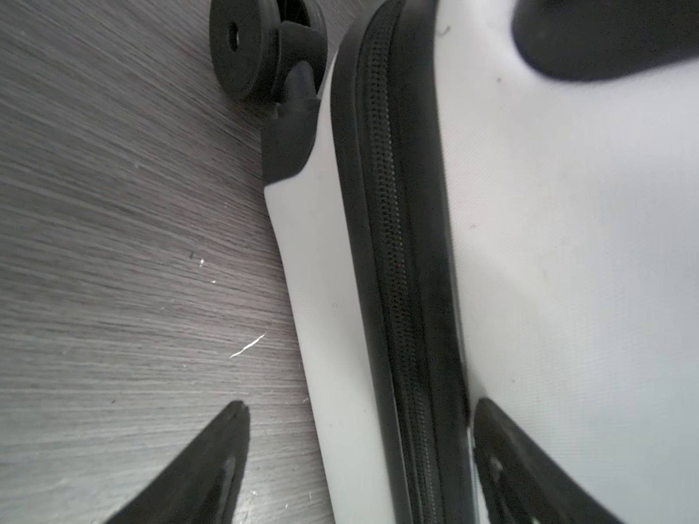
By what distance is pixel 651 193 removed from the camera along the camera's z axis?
61mm

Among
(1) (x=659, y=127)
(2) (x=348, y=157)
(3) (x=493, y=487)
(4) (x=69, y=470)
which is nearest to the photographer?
(1) (x=659, y=127)

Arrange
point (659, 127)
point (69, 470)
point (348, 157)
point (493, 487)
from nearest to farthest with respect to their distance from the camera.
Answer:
point (659, 127)
point (493, 487)
point (348, 157)
point (69, 470)

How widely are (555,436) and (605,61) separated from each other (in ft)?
0.311

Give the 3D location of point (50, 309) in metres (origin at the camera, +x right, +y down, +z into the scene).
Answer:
(-0.128, 0.019, 0.129)

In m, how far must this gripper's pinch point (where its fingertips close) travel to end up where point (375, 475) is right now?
0.082

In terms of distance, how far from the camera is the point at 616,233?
0.066 meters

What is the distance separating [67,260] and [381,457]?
0.168 metres

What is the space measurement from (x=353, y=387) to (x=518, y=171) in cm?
12.5

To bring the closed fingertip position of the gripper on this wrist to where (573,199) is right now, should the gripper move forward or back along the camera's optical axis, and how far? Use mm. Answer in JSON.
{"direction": "back", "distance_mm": 27}

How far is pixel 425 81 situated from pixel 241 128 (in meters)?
0.143

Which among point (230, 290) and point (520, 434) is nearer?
point (520, 434)

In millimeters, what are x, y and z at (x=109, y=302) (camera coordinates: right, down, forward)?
(-114, 18, 143)

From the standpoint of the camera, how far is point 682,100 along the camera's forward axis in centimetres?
5.5

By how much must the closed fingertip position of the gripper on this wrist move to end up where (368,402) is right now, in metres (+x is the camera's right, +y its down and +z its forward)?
(0.008, 0.017, 0.052)

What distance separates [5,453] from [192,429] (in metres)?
0.069

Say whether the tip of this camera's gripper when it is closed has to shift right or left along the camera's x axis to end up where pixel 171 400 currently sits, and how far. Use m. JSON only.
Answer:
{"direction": "left", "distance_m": 0.096}

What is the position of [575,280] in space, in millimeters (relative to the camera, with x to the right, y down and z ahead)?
(58, 4, 74)

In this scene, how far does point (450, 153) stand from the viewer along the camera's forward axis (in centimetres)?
8.2

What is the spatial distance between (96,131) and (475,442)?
0.652ft

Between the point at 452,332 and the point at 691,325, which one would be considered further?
the point at 452,332

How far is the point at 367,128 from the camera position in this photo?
0.094 metres

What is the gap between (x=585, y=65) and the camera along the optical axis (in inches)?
2.45

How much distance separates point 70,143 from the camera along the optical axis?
0.437 feet

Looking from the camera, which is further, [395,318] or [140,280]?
[140,280]

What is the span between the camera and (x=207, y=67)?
172mm

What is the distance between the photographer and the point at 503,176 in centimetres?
7.6
